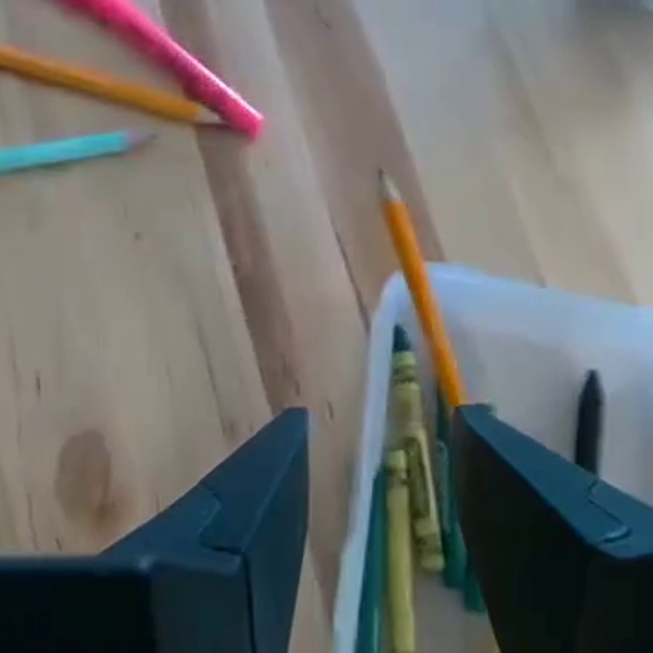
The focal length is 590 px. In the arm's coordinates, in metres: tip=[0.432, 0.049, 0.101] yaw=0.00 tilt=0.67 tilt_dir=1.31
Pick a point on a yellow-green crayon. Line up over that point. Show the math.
Yellow-green crayon: pixel (405, 374)
Going straight down, the gripper lands at: (288, 463)
Gap right in the image ≈ 0.044 m
Gap up in the image ≈ 0.033 m
Image right, in the arm's axes = (cos(yaw), sin(yaw)) = (cos(0.00), sin(0.00)) = (1.000, 0.000)
Image up, in the arm's axes = (-sin(yaw), cos(yaw)) = (0.000, 1.000)
Move = gap right × image right + gap up × image up = 0.044 × (1.000, 0.000) + 0.033 × (0.000, 1.000) = (0.044, 0.033) m
New position = tip + move = (0.432, 0.049) + (0.044, 0.033) = (0.476, 0.082) m
Distance to move = √(0.044² + 0.033²) = 0.055 m
Lined up before moving (within 0.02 m)? 0.055 ≥ 0.02, so no
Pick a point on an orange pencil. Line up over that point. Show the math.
Orange pencil: pixel (66, 73)
Going straight down, the gripper lands at: (288, 463)
Gap right in the image ≈ -0.090 m
Gap up in the image ≈ 0.141 m
Image right, in the arm's axes = (cos(yaw), sin(yaw)) = (cos(0.00), sin(0.00)) = (1.000, 0.000)
Image up, in the arm's axes = (-sin(yaw), cos(yaw)) = (0.000, 1.000)
Move = gap right × image right + gap up × image up = -0.090 × (1.000, 0.000) + 0.141 × (0.000, 1.000) = (-0.090, 0.141) m
New position = tip + move = (0.432, 0.049) + (-0.090, 0.141) = (0.342, 0.190) m
Distance to move = √((-0.090)² + 0.141²) = 0.167 m
Lined up before moving (within 0.02 m)? 0.167 ≥ 0.02, so no
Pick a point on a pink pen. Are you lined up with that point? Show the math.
Pink pen: pixel (142, 38)
Going straight down, the gripper lands at: (288, 463)
Gap right in the image ≈ -0.064 m
Gap up in the image ≈ 0.165 m
Image right, in the arm's axes = (cos(yaw), sin(yaw)) = (cos(0.00), sin(0.00)) = (1.000, 0.000)
Image up, in the arm's axes = (-sin(yaw), cos(yaw)) = (0.000, 1.000)
Move = gap right × image right + gap up × image up = -0.064 × (1.000, 0.000) + 0.165 × (0.000, 1.000) = (-0.064, 0.165) m
New position = tip + move = (0.432, 0.049) + (-0.064, 0.165) = (0.368, 0.214) m
Distance to move = √((-0.064)² + 0.165²) = 0.177 m
Lined up (within 0.02 m)? 0.177 ≥ 0.02, so no
